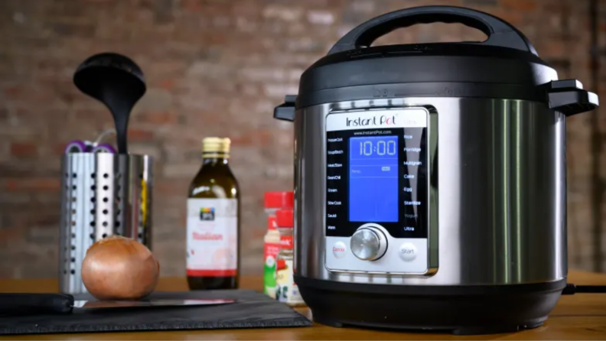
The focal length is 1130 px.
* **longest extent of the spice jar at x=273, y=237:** 0.13 m.
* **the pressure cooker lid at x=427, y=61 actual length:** 0.25 m.
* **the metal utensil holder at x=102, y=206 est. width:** 0.14 m.
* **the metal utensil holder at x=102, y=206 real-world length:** 0.20 m.
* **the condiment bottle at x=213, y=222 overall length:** 0.20 m.
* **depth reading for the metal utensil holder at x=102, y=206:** 1.51 m.
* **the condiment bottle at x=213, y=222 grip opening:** 0.07 m.
